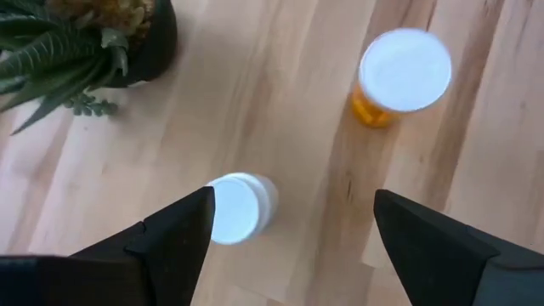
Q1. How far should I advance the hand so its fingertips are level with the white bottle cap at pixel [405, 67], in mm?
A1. That'd be 52 millimetres.

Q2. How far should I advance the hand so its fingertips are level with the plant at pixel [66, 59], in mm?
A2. That'd be 57 millimetres.

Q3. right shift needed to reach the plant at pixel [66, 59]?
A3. No

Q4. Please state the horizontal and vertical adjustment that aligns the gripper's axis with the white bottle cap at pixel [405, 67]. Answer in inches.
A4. Move the gripper 2.3 inches to the right and 2.0 inches up.

